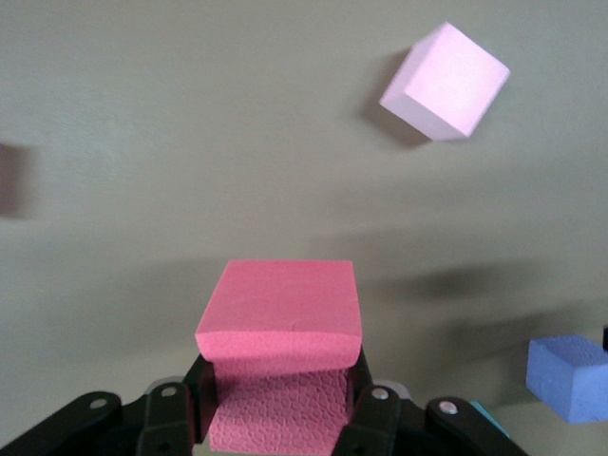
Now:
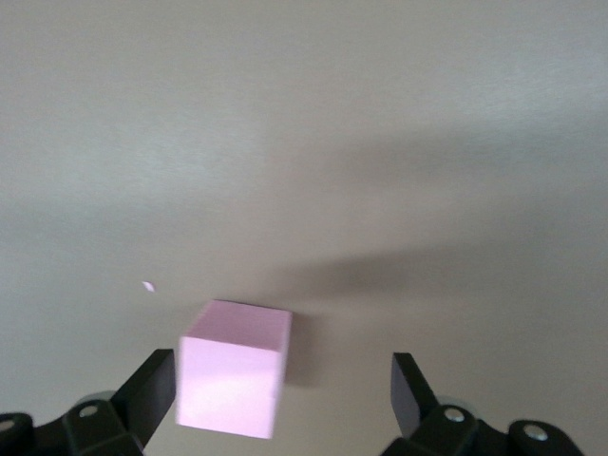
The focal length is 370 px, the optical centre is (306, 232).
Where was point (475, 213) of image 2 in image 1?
[157, 54]
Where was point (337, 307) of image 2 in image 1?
[43, 138]
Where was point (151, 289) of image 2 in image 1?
out of view
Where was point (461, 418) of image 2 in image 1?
on the gripper
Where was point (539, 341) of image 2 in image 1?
[227, 174]
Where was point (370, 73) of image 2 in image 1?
out of view
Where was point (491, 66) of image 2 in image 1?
out of view
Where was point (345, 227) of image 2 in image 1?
[40, 60]
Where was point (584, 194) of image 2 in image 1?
[247, 42]
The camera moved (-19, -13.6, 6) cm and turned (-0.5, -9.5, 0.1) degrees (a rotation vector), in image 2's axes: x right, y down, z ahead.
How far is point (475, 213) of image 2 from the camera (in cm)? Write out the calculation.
Match in image 1: (157, 54)
Lens distortion: small
Without the rotation = (157, 54) rotated by (0.5, 9.5, -0.1) degrees = (224, 59)
Disparity in x = 224 - 475 = -251 px
Pixels from centre = 224 - 306 = -82 px
Depth = (focal length * move right - pixels from centre * move ahead) / disparity = (370 * (-19) - (-82) * 6) / (-251) = (-7030 - (-492)) / (-251) = -6538 / (-251) = 26.0 cm
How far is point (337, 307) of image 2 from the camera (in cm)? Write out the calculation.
Match in image 1: (43, 138)
Lens distortion: small
Without the rotation = (43, 138) rotated by (0.5, 9.5, -0.1) degrees = (126, 144)
Disparity in x = 126 - 337 = -211 px
Pixels from centre = 126 - 306 = -180 px
Depth = (focal length * move right - pixels from centre * move ahead) / disparity = (370 * (-19) - (-180) * 6) / (-211) = (-7030 - (-1080)) / (-211) = -5950 / (-211) = 28.2 cm
